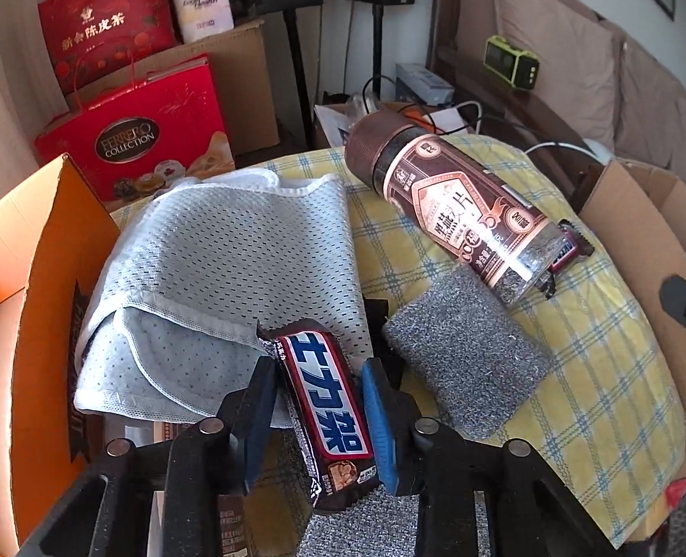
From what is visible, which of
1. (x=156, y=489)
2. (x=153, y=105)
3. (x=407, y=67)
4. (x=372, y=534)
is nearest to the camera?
(x=156, y=489)

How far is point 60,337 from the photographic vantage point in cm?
10.0

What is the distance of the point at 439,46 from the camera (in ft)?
2.34

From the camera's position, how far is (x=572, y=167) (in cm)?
35.9

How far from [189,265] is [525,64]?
2.220ft

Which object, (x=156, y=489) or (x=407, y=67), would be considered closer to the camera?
(x=156, y=489)

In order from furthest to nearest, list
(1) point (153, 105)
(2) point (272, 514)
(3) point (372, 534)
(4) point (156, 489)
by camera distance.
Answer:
(1) point (153, 105) > (2) point (272, 514) > (3) point (372, 534) > (4) point (156, 489)

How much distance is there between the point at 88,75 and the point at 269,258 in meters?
0.52

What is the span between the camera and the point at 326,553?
8.7cm

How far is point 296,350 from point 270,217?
8.6cm

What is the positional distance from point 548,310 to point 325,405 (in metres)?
0.17

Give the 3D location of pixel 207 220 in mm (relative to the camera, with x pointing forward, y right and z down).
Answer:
(144, -67, -29)

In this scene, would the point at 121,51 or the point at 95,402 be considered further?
the point at 121,51

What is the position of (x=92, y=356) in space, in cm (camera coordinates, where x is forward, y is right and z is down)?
(8.4, -8.9, 2.8)

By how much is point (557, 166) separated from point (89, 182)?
0.76m

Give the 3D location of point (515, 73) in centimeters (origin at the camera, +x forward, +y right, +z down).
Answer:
(45.8, 35.2, -40.8)

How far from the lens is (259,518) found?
0.12 m

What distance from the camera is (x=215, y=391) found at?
0.10 meters

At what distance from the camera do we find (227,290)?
0.12 metres

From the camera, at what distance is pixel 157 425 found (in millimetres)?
88

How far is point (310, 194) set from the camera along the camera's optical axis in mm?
202

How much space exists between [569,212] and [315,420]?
29.6 cm

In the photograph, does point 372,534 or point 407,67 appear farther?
point 407,67
